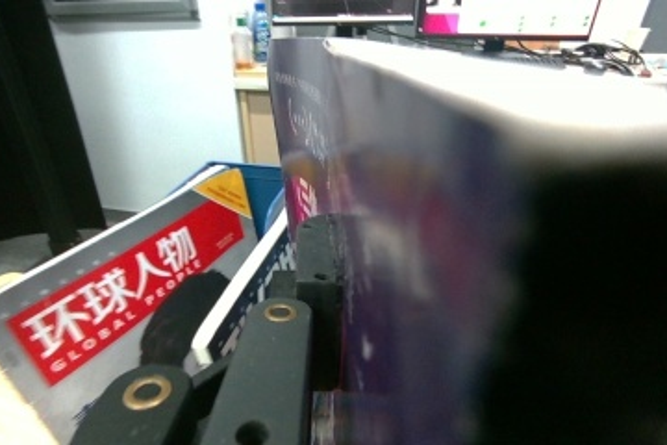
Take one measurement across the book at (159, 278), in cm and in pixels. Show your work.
Real size ≈ 20.5 cm
Edge pixels: (12, 380), (251, 215)
Apparent size = √((251 - 12)² + (380 - 215)²) = 290 px
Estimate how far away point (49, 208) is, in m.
1.545
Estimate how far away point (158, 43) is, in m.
1.464
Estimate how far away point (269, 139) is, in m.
1.565
